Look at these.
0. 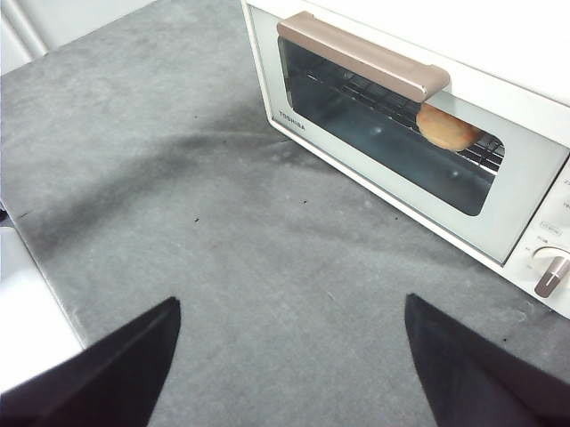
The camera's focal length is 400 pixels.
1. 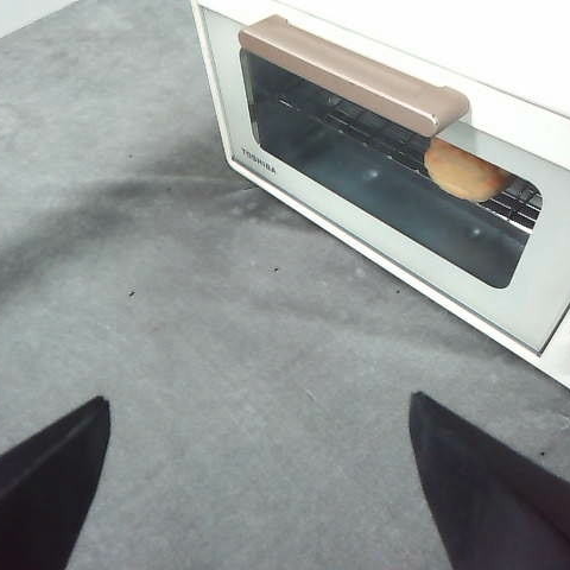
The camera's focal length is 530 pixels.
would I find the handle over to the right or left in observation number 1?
right

